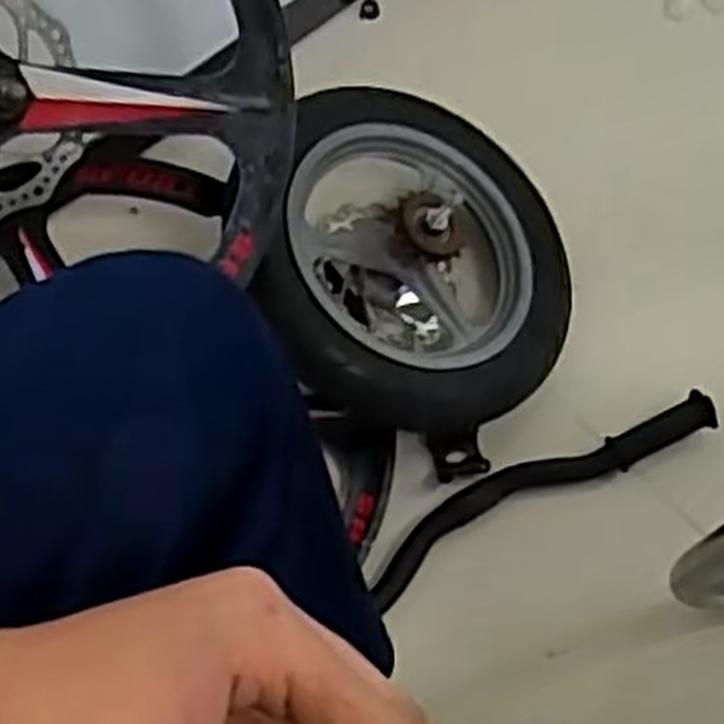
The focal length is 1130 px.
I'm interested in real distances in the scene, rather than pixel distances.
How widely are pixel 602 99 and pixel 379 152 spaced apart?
0.268 m

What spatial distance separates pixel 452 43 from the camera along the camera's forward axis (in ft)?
3.791

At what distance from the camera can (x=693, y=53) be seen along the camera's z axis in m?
1.077

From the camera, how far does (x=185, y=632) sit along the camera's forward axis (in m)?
0.255

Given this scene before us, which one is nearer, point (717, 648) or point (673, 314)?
point (717, 648)

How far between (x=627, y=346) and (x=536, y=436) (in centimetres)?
11.5

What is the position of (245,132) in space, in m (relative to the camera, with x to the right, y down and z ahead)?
(-0.080, -0.158, 0.780)

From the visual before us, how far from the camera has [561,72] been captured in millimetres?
1056

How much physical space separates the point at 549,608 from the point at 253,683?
631mm

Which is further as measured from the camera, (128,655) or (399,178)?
(399,178)

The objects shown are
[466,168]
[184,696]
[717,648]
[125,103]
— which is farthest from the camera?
[466,168]

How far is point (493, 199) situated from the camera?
0.928 m

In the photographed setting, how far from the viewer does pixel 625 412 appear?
2.933ft

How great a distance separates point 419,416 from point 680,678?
274 millimetres

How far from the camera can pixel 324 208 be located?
0.954 meters

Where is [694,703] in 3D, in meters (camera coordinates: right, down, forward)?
(0.244, 0.250, 0.816)

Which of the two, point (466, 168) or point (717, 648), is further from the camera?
point (466, 168)

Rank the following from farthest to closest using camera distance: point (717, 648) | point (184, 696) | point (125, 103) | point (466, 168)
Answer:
point (466, 168) → point (717, 648) → point (125, 103) → point (184, 696)

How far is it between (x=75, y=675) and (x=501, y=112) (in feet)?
3.181

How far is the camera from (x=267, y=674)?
0.252 m

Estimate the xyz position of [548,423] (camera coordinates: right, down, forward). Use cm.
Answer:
(15.0, 4.9, 89.9)

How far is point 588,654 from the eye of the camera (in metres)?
0.836

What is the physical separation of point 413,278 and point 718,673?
378mm
